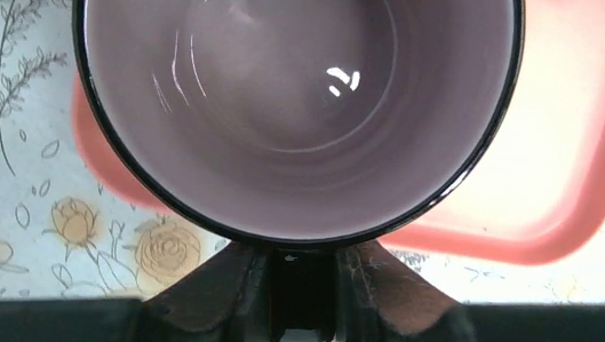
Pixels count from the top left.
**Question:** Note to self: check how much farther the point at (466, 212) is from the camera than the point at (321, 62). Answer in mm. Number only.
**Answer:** 78

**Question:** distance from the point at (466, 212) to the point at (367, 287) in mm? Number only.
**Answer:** 141

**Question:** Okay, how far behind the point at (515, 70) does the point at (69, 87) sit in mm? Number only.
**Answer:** 92

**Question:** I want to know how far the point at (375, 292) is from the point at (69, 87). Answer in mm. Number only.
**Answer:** 155

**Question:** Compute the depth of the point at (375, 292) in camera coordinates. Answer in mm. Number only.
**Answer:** 81

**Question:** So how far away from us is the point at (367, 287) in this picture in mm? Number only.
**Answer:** 84

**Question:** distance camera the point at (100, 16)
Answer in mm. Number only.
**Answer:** 97

